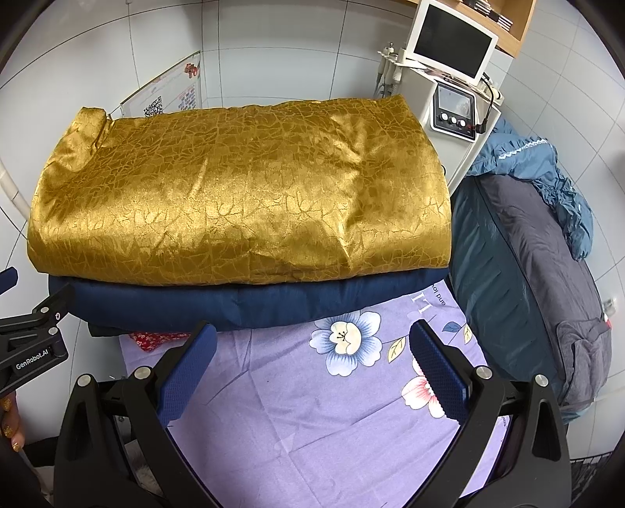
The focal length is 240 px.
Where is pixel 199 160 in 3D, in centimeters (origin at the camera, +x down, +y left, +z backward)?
(-9.1, 11.1, -20.6)

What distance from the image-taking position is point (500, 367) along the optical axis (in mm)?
721

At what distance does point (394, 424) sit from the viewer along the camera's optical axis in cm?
36.0

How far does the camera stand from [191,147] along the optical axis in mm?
214

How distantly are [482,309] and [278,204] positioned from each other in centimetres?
113.0

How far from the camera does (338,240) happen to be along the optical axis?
0.741 feet

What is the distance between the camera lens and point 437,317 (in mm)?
489

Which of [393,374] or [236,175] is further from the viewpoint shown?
[393,374]

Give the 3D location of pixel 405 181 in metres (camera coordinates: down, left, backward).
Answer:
(-0.083, -0.108, -0.254)

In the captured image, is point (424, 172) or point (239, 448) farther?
point (239, 448)

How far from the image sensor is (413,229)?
240 millimetres

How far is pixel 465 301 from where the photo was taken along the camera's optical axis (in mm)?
1027

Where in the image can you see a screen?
[454, 43]

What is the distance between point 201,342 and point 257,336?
1.202 ft

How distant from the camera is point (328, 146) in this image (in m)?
0.254

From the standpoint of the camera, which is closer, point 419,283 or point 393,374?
point 419,283

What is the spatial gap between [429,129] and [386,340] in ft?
2.260

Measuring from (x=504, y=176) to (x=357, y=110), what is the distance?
3.376 ft
